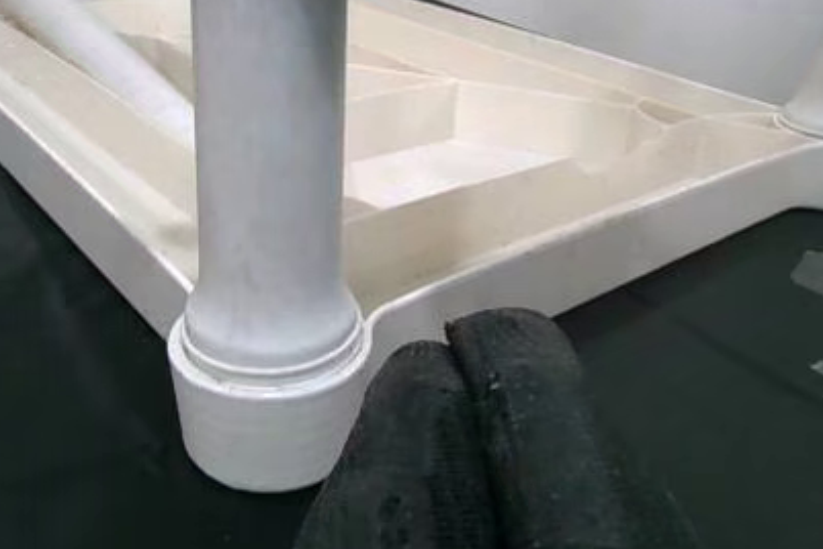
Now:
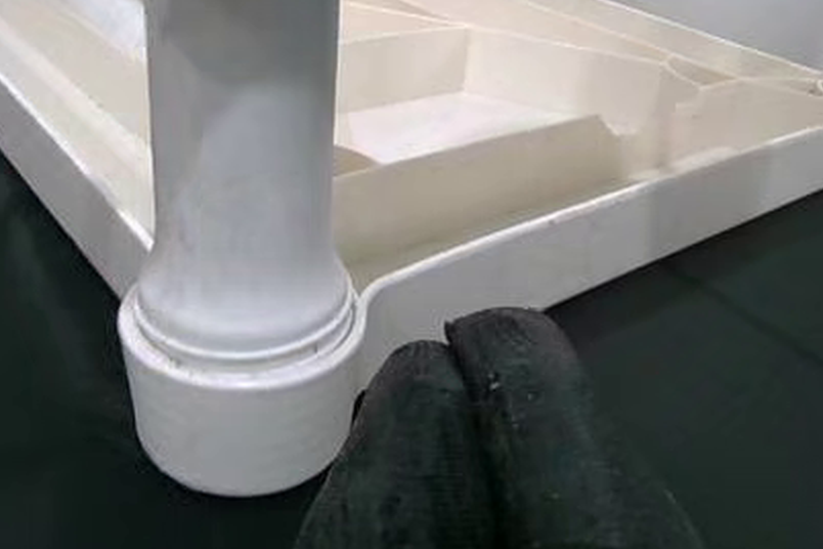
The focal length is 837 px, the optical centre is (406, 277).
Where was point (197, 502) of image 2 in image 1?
[232, 499]
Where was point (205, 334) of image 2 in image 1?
[240, 355]
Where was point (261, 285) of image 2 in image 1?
[284, 312]
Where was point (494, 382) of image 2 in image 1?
on the gripper
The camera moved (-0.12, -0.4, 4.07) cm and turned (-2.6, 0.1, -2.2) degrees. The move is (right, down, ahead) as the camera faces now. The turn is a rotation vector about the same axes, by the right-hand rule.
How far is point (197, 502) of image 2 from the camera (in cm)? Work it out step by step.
In image 1: (232, 499)
Lens distortion: small
With the camera's turn undone = (232, 499) rotated by (2.6, -0.1, 2.2) degrees = (225, 452)
Shift in y = 452 - 502 = -50 px
Pixels from centre = 452 - 277 = 175 px
Depth = (focal length * move down - pixels from centre * move ahead) / shift = (837 * (-0.4) - 175 * 4.07) / (-50) = (-334.8 - 712.25) / (-50) = -1047.05 / (-50) = 20.9 cm
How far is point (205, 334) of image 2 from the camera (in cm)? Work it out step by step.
In image 1: (240, 355)
Lens distortion: small
With the camera's turn undone = (240, 355) rotated by (2.6, -0.1, 2.2) degrees = (237, 310)
Shift in x = 237 - 205 = 32 px
Pixels from centre = 237 - 406 = -169 px
Depth = (focal length * move right - pixels from centre * move ahead) / shift = (837 * (-0.12) - (-169) * 4.07) / 32 = (-100.44 - (-687.83)) / 32 = 587.39 / 32 = 18.4 cm
